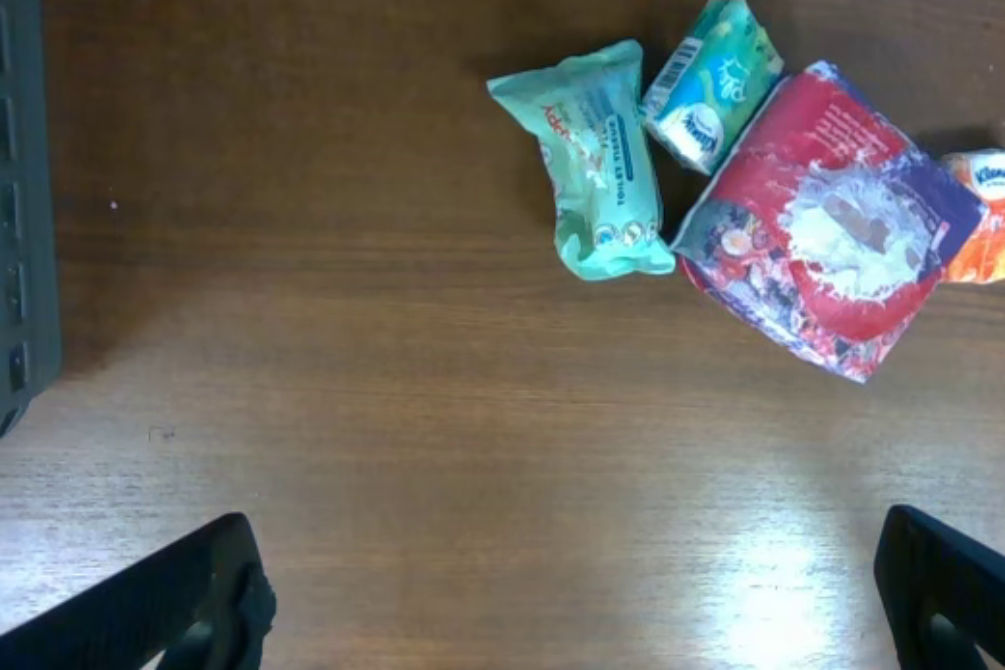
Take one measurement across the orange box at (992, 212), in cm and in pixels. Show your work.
Real size ≈ 7.7 cm
Endpoints: (992, 151), (992, 280)
Apparent size = 280 - 151 = 129 px
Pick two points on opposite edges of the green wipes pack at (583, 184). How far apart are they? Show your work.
Real size ≈ 11.5 cm
Endpoints: (563, 60), (598, 278)
Apparent size = sqrt((598 - 563)^2 + (278 - 60)^2) = 221 px
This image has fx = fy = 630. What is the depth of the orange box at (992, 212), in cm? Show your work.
Depth = focal length * real size / apparent size = 630 * 7.7 / 129 = 37.6 cm
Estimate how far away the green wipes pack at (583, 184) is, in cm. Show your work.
Depth = focal length * real size / apparent size = 630 * 11.5 / 221 = 32.8 cm
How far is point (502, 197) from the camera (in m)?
0.355
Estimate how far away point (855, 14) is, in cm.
36.3
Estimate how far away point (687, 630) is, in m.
0.422
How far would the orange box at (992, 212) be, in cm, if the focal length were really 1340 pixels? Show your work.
Depth = focal length * real size / apparent size = 1340 * 7.7 / 129 = 80.0 cm
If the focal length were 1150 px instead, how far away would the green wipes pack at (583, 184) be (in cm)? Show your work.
Depth = focal length * real size / apparent size = 1150 * 11.5 / 221 = 59.8 cm
